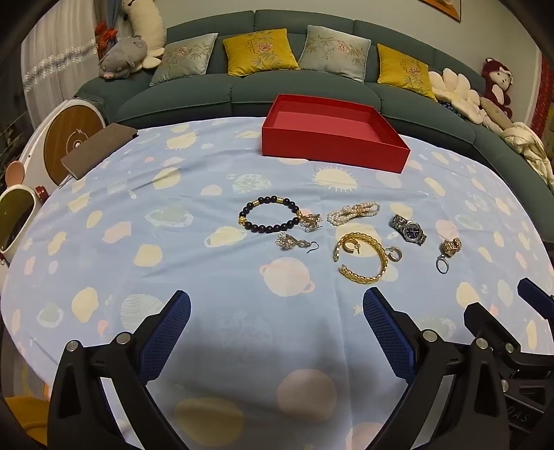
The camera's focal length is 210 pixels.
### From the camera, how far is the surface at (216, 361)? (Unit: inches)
5.6

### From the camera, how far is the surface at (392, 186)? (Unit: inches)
11.5

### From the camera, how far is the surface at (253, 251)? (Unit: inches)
8.4

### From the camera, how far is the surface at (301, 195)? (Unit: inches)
10.6

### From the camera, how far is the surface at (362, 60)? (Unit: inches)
36.2

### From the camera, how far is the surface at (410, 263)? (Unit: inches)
8.1

